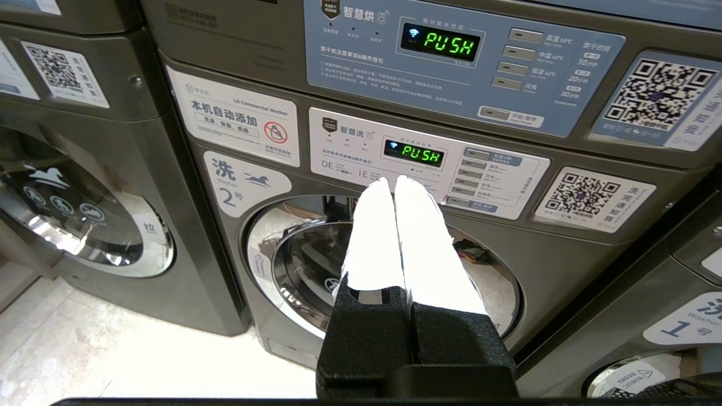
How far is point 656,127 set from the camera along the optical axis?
0.350 m

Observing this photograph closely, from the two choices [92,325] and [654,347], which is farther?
[92,325]

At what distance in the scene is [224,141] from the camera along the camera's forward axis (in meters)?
0.518

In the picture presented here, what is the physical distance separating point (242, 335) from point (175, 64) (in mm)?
981

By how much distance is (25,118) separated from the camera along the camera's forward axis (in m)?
0.624

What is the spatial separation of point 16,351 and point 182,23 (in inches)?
50.97

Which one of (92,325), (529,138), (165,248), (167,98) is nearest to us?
(529,138)

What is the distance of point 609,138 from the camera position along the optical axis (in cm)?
36.9

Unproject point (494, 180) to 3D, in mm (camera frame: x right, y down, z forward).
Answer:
(154, -28, 435)

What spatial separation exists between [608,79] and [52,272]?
161.3cm

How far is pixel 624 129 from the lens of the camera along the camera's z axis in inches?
14.14

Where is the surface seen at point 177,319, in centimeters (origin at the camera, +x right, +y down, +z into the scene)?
(-59.4, 36.7, 116.0)

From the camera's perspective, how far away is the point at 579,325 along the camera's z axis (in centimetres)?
64.6

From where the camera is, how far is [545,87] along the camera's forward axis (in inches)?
13.49

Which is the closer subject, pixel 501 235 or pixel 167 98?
pixel 501 235

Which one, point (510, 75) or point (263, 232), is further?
point (263, 232)

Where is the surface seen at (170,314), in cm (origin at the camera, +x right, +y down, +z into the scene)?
(-61.1, 34.8, 114.8)

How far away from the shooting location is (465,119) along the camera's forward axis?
387 mm

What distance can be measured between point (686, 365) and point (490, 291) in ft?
1.003

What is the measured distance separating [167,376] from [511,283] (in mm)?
1055

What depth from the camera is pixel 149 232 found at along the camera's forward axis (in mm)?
787

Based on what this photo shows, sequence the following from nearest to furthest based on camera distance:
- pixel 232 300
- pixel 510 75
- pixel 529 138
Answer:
pixel 510 75
pixel 529 138
pixel 232 300

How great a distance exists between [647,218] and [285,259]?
1.887ft
